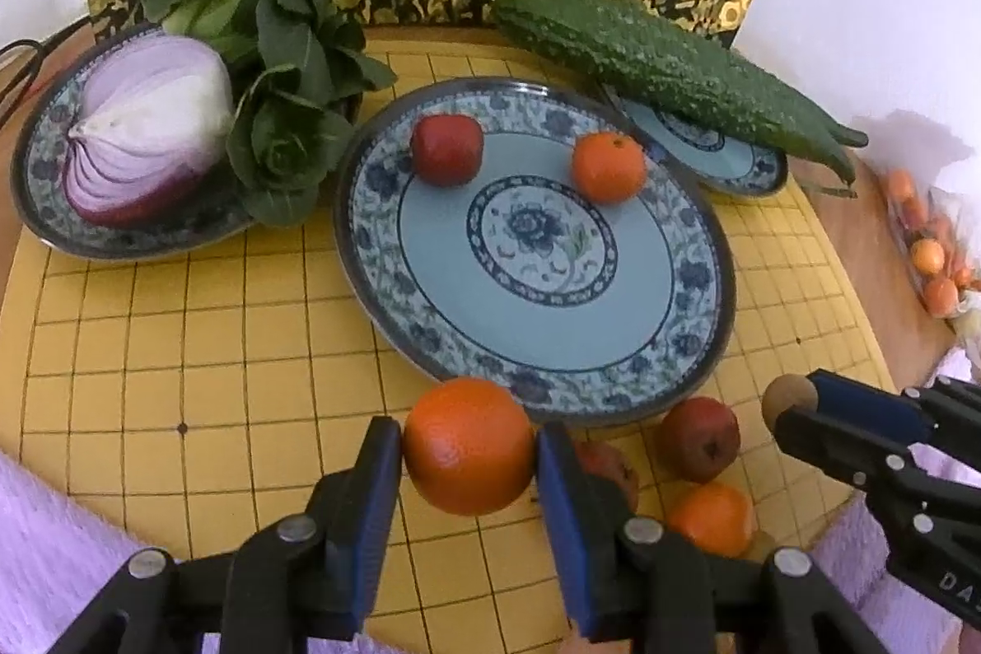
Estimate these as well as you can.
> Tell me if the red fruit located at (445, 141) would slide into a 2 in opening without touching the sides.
Yes.
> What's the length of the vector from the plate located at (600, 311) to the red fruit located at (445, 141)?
Approximately 3.6 in.
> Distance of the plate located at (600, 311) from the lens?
Approximately 7.8 in.
